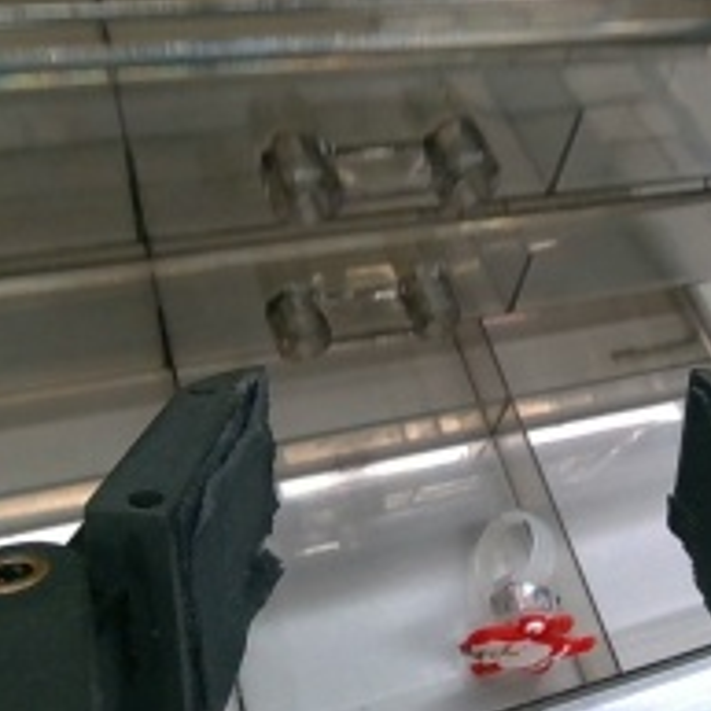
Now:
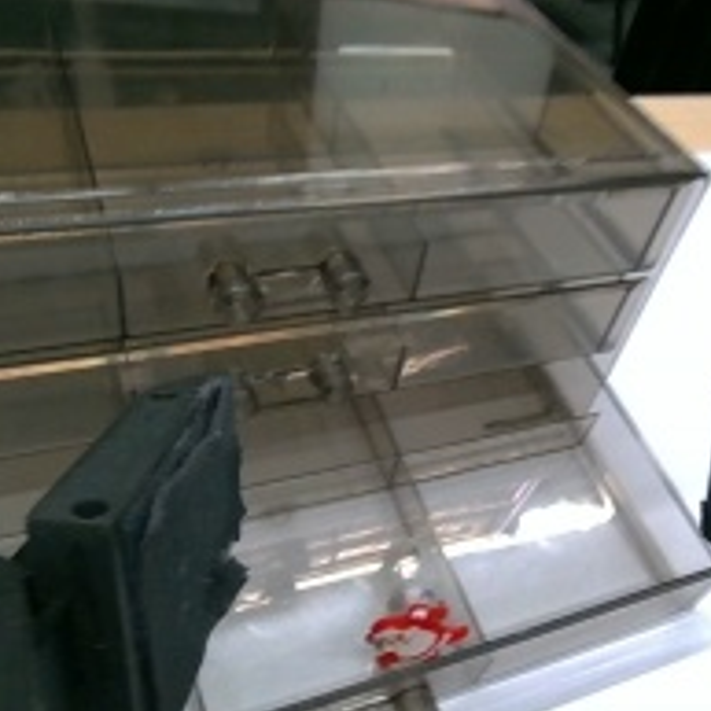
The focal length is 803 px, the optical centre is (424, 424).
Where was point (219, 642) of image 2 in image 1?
[267, 629]
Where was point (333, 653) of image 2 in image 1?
[414, 652]
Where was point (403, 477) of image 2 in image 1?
[511, 422]
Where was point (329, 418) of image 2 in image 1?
[420, 344]
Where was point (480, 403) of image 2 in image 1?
[608, 326]
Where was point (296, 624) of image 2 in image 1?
[368, 609]
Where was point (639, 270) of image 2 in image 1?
out of view
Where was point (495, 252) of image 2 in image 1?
[673, 127]
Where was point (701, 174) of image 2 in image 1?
out of view
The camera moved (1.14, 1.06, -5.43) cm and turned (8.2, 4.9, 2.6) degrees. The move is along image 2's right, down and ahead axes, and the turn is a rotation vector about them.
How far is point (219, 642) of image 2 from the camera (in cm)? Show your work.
In image 1: (267, 629)
Lens distortion: small
With the camera's turn undone = (267, 629) rotated by (-8.2, -4.9, -2.6) degrees = (197, 772)
Shift in y = 772 - 642 = 130 px
Pixels from centre = 772 - 424 = 348 px
Depth = (focal length * move down - pixels from centre * move ahead) / shift = (803 * 1.06 - 348 * (-5.43)) / 130 = (851.18 - (-1889.64)) / 130 = 2740.82 / 130 = 21.1 cm
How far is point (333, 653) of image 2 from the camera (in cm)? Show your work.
In image 1: (414, 652)
Lens distortion: small
With the camera's turn undone = (414, 652) rotated by (-8.2, -4.9, -2.6) degrees = (356, 786)
Shift in y = 786 - 653 = 133 px
Pixels from centre = 786 - 424 = 362 px
Depth = (focal length * move down - pixels from centre * move ahead) / shift = (803 * 1.06 - 362 * (-5.43)) / 133 = (851.18 - (-1965.66)) / 133 = 2816.84 / 133 = 21.2 cm
